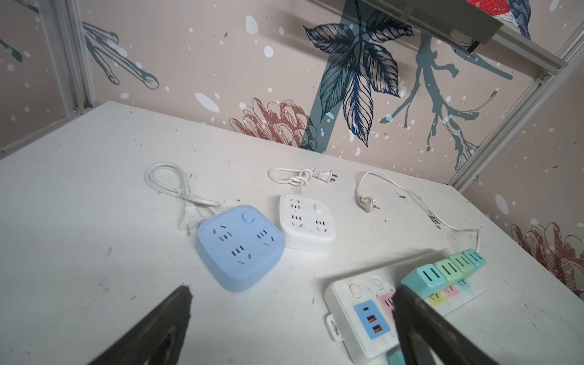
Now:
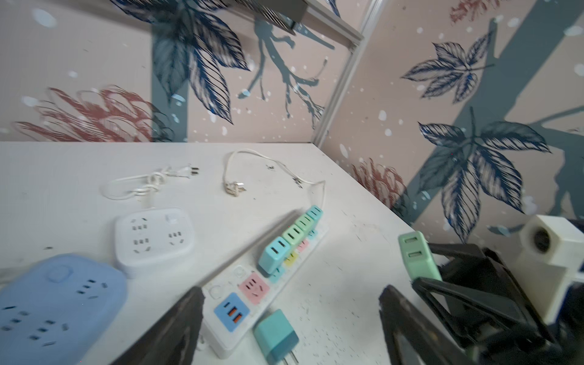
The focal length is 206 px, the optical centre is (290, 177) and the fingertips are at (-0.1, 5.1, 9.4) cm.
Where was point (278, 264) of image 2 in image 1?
[426, 295]
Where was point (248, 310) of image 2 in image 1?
[388, 328]
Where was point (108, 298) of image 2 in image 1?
[274, 250]
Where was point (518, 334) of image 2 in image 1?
out of view
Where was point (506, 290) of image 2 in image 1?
out of view
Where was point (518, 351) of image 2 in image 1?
out of view
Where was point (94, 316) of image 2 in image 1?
[264, 258]
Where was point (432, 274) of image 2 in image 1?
out of view
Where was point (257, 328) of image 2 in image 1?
[394, 355]
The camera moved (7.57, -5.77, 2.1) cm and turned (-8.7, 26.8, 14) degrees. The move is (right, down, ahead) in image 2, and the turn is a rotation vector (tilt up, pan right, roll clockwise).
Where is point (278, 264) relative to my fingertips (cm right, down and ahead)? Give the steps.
In image 1: (426, 295)
Lens distortion: small
With the camera's turn undone = (426, 295) rotated by (8.7, -26.8, -14) degrees = (326, 223)
Parallax in x = 326 - 278 = 48 px
Pixels from centre = 326 - 290 = 36 px
Depth = (focal length × move right - pixels from centre × move ahead) / parallax = (206 × 7.57 - 36 × 2.1) / 48 = (1559.42 - 75.6) / 48 = 1483.82 / 48 = 30.9 cm
Right of the camera ≈ -1.8 cm
Down from the camera ≈ 12.1 cm
From the fingertips = (right, down, depth) - fingertips = (-1.8, 12.1, 30.9) - (-0.1, 5.1, 9.4) = (-1.7, 7.0, 21.5) cm
Would closing now pinch that exact spot? no
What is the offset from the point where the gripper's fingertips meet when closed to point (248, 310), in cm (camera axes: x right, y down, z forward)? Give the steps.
In image 1: (388, 328)
Lens distortion: small
With the camera's turn undone = (388, 328) rotated by (8.7, -26.8, -14) degrees = (306, 259)
Parallax in x = 306 - 248 = 58 px
Pixels from centre = 306 - 290 = 16 px
Depth = (focal length × move right - pixels from centre × move ahead) / parallax = (206 × 7.57 - 16 × 2.1) / 58 = (1559.42 - 33.6) / 58 = 1525.82 / 58 = 26.3 cm
Right of the camera ≈ -5.4 cm
Down from the camera ≈ 15.9 cm
From the fingertips = (right, down, depth) - fingertips = (-5.4, 15.9, 26.3) - (-0.1, 5.1, 9.4) = (-5.3, 10.8, 16.9) cm
Would closing now pinch that exact spot? no
